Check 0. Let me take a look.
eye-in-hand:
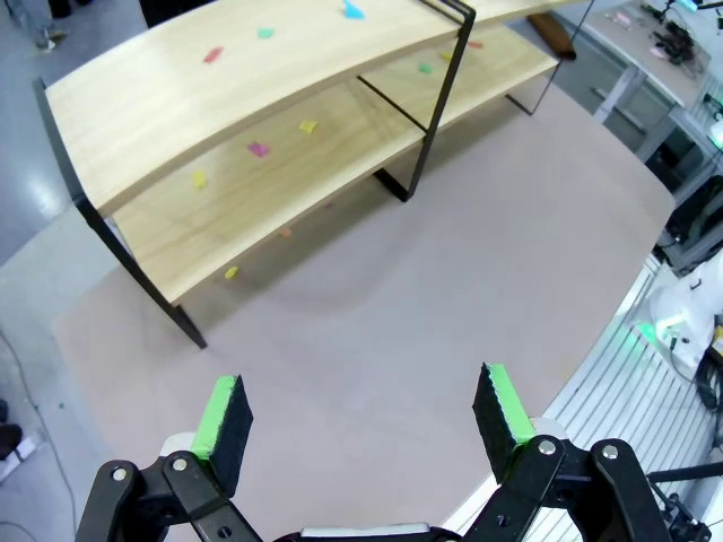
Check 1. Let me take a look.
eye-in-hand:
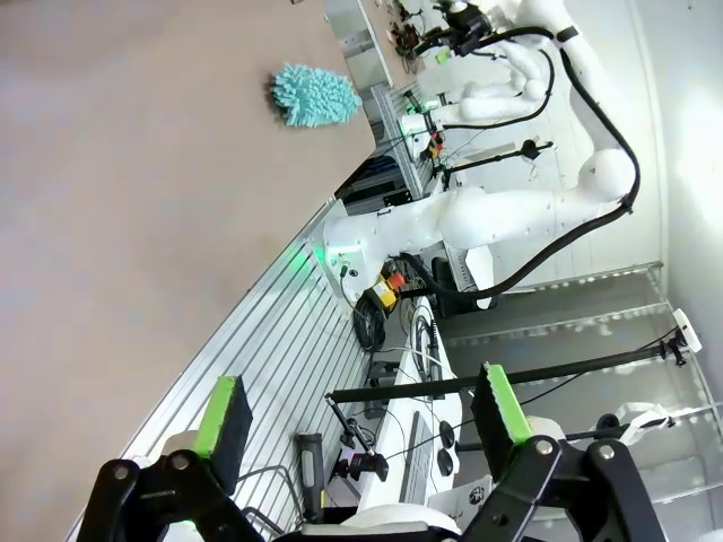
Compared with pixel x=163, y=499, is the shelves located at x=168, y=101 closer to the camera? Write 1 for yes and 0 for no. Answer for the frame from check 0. 0
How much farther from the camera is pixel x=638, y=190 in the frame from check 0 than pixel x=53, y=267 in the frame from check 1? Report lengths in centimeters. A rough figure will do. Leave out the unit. 51
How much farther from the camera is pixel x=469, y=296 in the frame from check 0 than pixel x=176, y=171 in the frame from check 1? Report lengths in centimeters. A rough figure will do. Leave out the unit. 21
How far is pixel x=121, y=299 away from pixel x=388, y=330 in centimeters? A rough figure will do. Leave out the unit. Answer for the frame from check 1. 94
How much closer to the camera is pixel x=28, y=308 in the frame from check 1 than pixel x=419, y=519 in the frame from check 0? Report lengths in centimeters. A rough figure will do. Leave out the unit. 24
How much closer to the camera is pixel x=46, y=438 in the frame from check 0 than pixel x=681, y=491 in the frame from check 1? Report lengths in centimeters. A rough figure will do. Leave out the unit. 44
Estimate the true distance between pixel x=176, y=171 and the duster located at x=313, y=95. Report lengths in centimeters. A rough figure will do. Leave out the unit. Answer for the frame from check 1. 33
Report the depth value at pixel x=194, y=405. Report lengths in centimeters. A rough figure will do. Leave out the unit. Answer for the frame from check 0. 51
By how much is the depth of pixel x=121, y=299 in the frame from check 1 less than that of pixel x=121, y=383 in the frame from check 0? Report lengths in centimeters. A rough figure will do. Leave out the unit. 18
